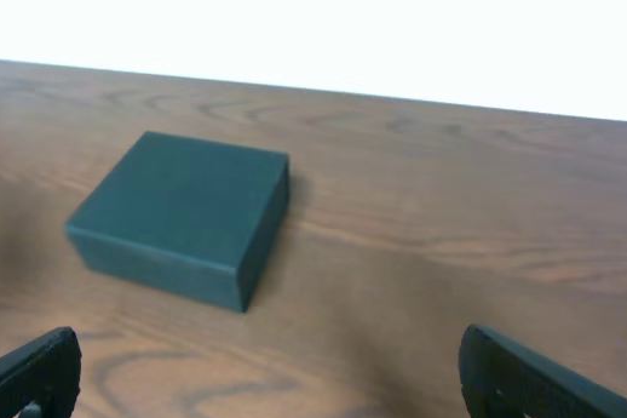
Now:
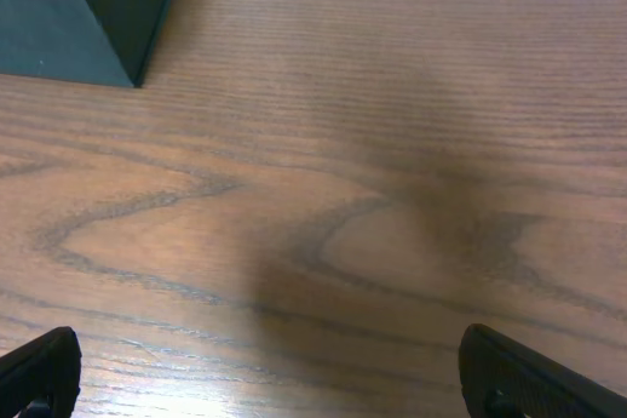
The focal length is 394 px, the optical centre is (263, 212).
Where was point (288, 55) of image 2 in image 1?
[332, 305]
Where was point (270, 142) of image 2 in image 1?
[318, 360]
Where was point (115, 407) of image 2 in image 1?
out of view
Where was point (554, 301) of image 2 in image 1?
out of view
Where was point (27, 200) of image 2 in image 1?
[174, 375]
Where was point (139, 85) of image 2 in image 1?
[245, 311]
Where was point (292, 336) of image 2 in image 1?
out of view
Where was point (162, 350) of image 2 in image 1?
out of view
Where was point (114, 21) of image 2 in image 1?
[244, 285]
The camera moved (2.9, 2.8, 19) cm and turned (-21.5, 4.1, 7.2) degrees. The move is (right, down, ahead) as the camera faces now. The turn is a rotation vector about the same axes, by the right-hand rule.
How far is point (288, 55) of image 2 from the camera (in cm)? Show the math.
In image 1: (332, 305)
Lens distortion: small
Corrected for the turn = (332, 305) rotated by (21.5, -4.1, -7.2) degrees = (304, 148)
Parallax in y = 148 − 55 = 93 px
Pixels from centre = 148 − 212 = -64 px
Depth = (focal length × move down − pixels from centre × move ahead) ÷ parallax = (394 × 2.8 − (-64) × 19) ÷ 93 = (1103.2 − (-1216)) ÷ 93 = 2319.2 ÷ 93 = 24.9 cm
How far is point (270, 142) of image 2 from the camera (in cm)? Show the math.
In image 1: (318, 360)
Lens distortion: small
Corrected for the turn = (318, 360) rotated by (21.5, -4.1, -7.2) degrees = (295, 200)
Parallax in y = 200 − 142 = 58 px
Pixels from centre = 200 − 212 = -12 px
Depth = (focal length × move down − pixels from centre × move ahead) ÷ parallax = (394 × 2.8 − (-12) × 19) ÷ 58 = (1103.2 − (-228)) ÷ 58 = 1331.2 ÷ 58 = 23.0 cm
